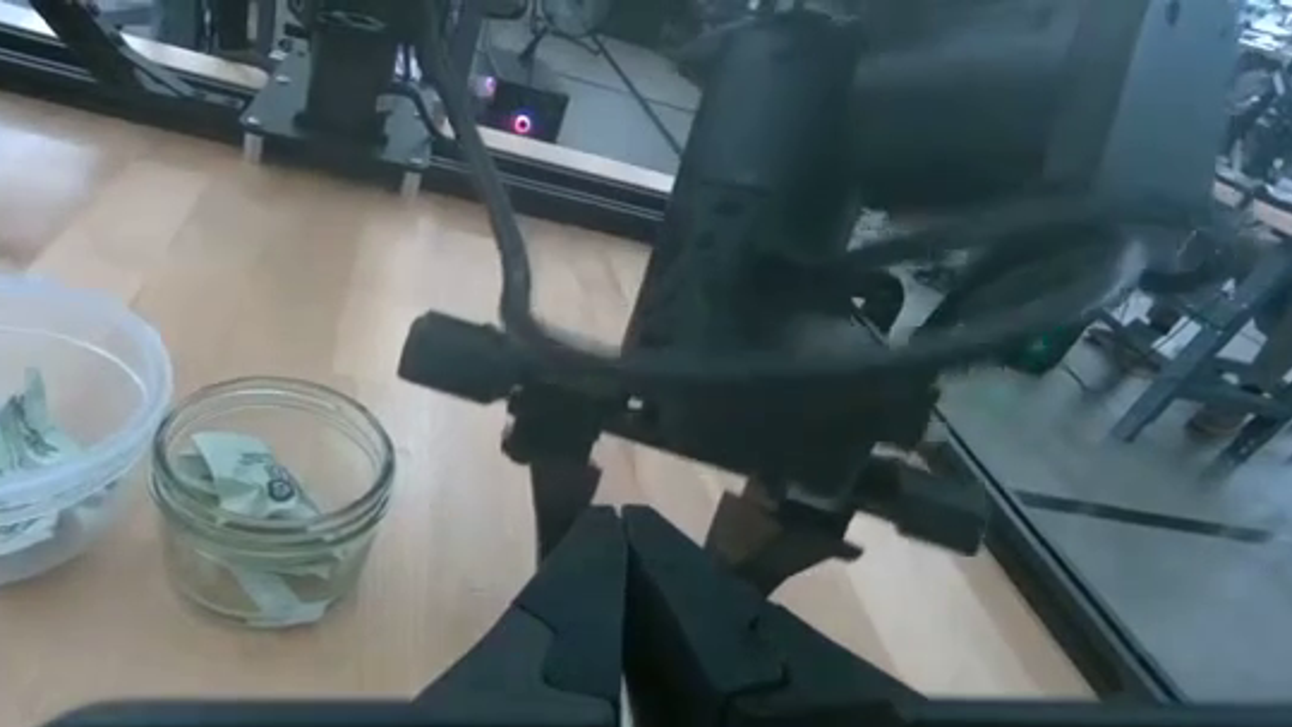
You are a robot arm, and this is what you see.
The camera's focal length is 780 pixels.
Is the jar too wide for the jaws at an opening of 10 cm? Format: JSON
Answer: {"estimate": false}
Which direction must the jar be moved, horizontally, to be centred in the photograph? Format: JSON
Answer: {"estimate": "right"}
